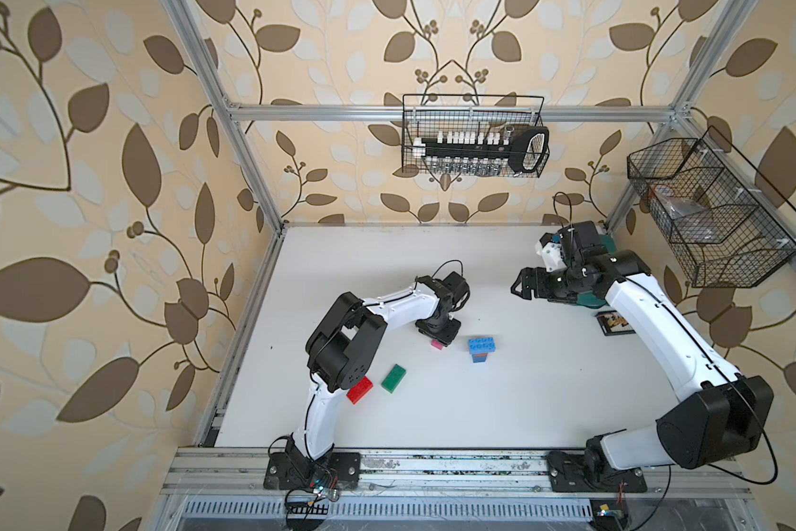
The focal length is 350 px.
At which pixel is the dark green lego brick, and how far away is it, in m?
(395, 374), 0.878 m
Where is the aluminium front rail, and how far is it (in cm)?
(185, 473), 76.5 cm
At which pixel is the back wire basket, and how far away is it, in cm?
(424, 116), 92.6 cm
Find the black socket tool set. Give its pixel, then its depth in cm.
(516, 149), 84.8 cm
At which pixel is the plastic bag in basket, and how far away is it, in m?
(690, 220), 0.710 m
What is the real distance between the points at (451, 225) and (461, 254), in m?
0.30
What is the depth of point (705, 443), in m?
0.42
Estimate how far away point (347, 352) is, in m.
0.53
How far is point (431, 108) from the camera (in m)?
0.93
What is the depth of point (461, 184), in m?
1.13
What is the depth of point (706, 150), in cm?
80.2
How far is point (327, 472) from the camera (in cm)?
74.4
